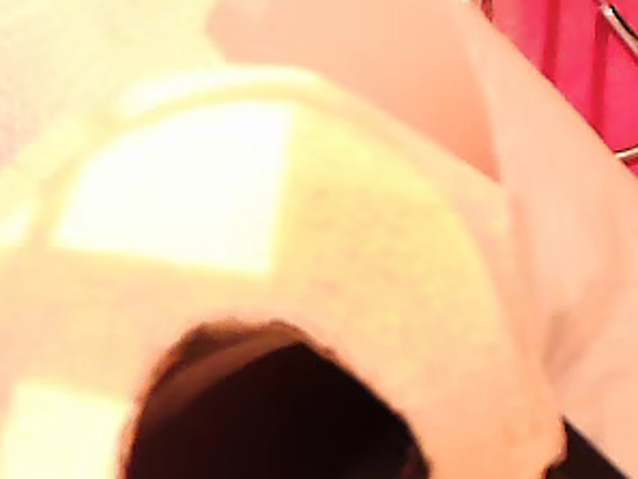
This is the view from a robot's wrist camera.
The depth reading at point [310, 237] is 4 inches.
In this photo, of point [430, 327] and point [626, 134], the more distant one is point [626, 134].
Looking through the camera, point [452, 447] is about 4 inches away.
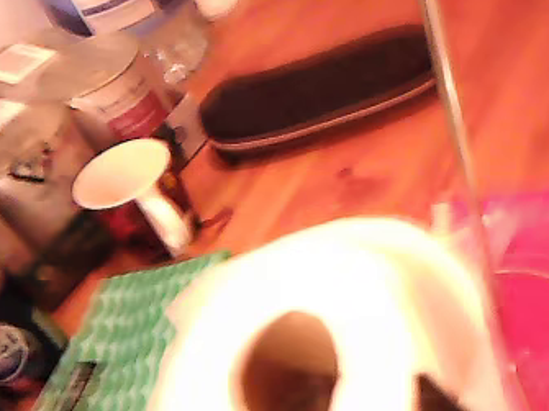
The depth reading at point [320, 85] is 27 inches.
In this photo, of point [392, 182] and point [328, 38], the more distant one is point [328, 38].
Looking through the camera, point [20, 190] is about 25 inches away.
